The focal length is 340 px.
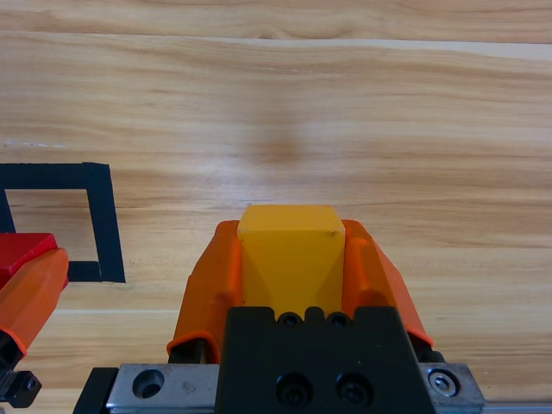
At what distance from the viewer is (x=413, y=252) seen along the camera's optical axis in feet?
0.947

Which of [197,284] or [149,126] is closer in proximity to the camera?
[197,284]

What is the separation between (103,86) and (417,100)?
8.77 inches

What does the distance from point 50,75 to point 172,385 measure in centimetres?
24.3

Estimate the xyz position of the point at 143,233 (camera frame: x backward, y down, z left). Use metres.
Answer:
(-0.273, 0.015, 0.107)

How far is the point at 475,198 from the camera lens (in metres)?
0.273

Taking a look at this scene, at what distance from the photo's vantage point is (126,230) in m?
0.272

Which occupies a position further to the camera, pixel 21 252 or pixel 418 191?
pixel 418 191

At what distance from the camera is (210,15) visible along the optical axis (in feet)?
0.722

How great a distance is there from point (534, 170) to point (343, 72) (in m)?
0.174

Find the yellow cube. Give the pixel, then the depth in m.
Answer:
[288, 254], 0.127 m

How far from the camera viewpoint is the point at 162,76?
23.2 centimetres

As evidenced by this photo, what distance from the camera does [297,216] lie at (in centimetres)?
13.6

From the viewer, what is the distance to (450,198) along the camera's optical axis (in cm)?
27.3

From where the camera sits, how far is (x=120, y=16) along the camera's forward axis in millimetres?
219

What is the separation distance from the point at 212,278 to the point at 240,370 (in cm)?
4.3

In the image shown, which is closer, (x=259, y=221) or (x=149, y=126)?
(x=259, y=221)

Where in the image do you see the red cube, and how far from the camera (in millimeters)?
(23, 250), 202 millimeters

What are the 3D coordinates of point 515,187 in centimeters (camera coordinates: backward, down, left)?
(-27.1, -2.2, -19.4)
